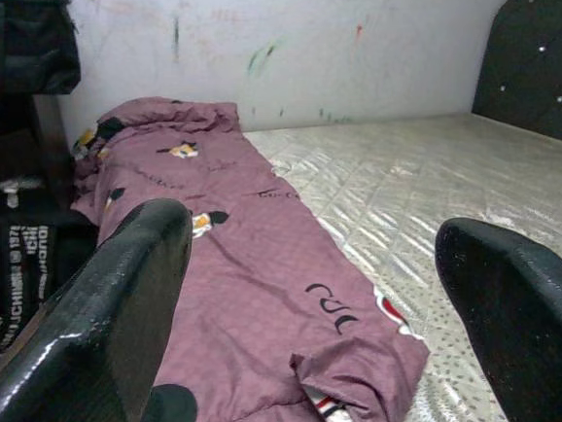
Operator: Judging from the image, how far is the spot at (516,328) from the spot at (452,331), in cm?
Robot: about 64.1 centimetres
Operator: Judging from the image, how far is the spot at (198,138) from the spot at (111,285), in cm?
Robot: about 134.9 centimetres
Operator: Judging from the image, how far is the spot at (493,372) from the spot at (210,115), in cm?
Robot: about 143.0 centimetres
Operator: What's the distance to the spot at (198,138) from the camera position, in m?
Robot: about 1.362 metres
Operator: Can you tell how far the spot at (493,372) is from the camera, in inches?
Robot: about 3.2 inches
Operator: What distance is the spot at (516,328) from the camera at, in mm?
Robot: about 72 millimetres
